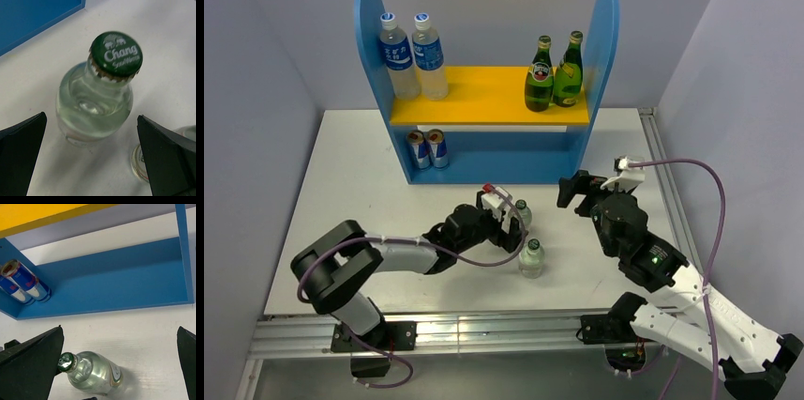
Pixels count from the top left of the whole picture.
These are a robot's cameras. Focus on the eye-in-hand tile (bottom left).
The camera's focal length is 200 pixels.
- gripper to the cans at column 19, row 281: go left or go right?
= left
- How far forward is the cans at column 19, row 281, measured from the fingertips along where the gripper points in mm? Leave out the unit.
= 279
